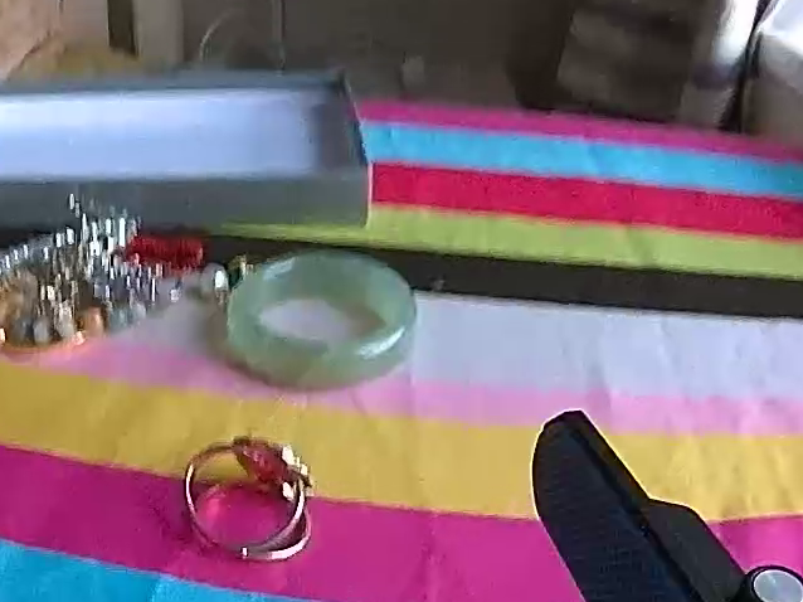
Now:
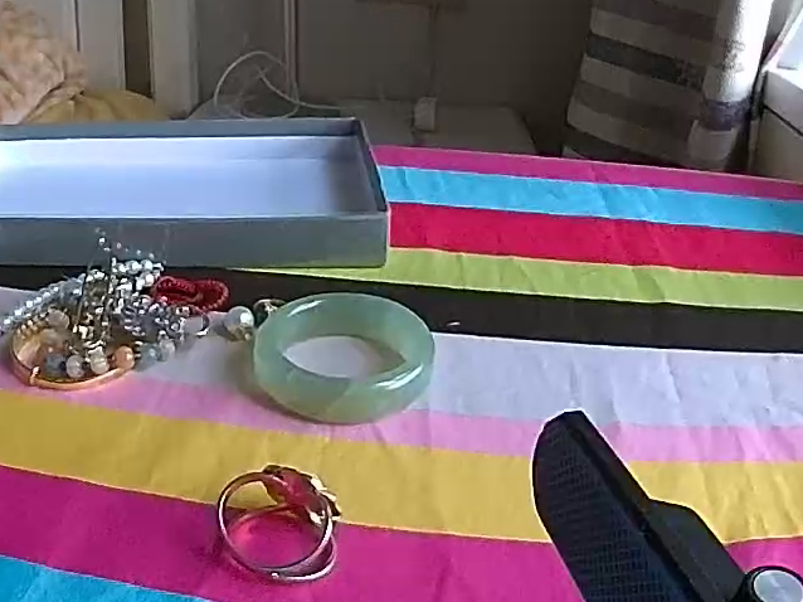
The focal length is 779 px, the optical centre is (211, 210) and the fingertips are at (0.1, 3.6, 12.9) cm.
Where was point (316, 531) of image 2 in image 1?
[289, 505]
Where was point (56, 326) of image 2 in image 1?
[23, 289]
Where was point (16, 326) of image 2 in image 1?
out of view
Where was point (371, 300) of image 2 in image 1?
[352, 261]
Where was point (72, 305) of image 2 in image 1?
[41, 266]
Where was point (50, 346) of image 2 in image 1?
[18, 311]
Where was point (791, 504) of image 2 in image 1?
[788, 480]
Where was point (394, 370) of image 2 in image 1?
[374, 334]
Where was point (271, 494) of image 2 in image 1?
[242, 466]
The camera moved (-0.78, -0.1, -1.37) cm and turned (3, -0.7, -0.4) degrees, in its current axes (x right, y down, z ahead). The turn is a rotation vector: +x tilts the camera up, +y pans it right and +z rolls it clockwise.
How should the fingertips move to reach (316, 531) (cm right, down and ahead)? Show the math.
In image 1: (289, 505)
Lens distortion: too large to triangulate
Depth by eye ~ 24.4 cm
Right of the camera ~ 3.5 cm
Down from the camera ~ 10.8 cm
From the fingertips = (right, down, depth) - fingertips = (3.5, 10.8, 24.4) - (0.1, 3.6, 12.9) = (3.4, 7.2, 11.5) cm
Would closing now pinch that exact spot? no
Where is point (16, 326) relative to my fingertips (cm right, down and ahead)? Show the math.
In image 1: out of view, so can't triangulate
Depth by eye ~ 36.6 cm
Right of the camera ~ -9.4 cm
Down from the camera ~ 5.6 cm
From the fingertips = (right, down, depth) - fingertips = (-9.4, 5.6, 36.6) - (0.1, 3.6, 12.9) = (-9.5, 2.0, 23.7) cm
Would closing now pinch that exact spot? no
